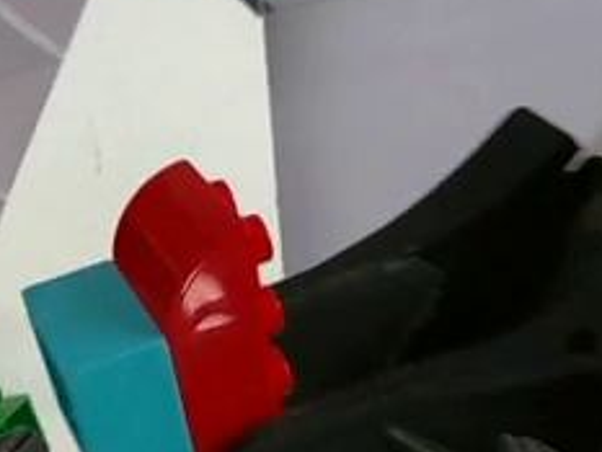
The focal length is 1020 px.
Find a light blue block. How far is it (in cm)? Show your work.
Pixel: (99, 380)
Opposite edges: (59, 397), (170, 355)
Apparent size = sqrt((170 - 59)^2 + (397 - 355)^2) = 119 px
Real size ≈ 2.1 cm
Depth = focal length * real size / apparent size = 1020 * 2.1 / 119 = 18.0 cm
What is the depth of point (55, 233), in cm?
54.6
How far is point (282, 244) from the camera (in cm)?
91.9
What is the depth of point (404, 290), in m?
0.251
